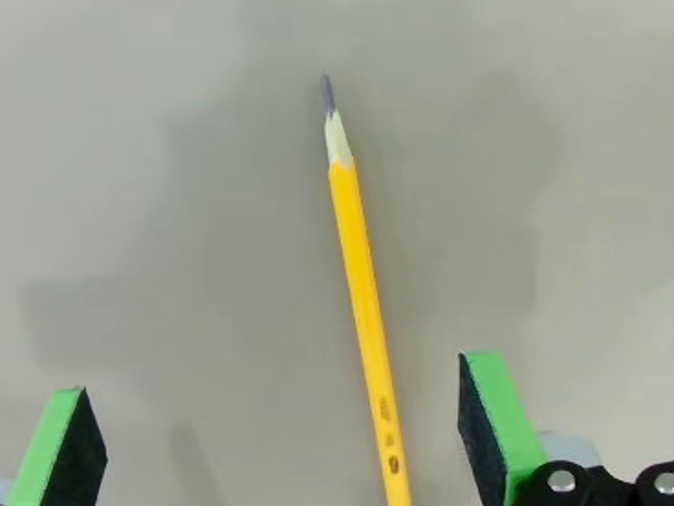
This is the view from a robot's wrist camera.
Q1. What depth does the camera see point (521, 417) at? Tell me briefly.
A1. I'd say 12.1 cm.

Q2. Which object, point (436, 433) or point (86, 459), has more distance to the camera? Tell me briefly.
A2. Point (436, 433) is further away.

Q3. Guess how far point (10, 54) is from the lens. Tell me briefly.
A3. I'd estimate 16.7 cm.

Q4. Range to point (268, 435)? Tell me briefly.
A4. 21.1 cm from the camera.

Q5. Kindly provide the distance between point (268, 435) and point (541, 116). Tell me briefly.
A5. Looks like 13.1 cm.

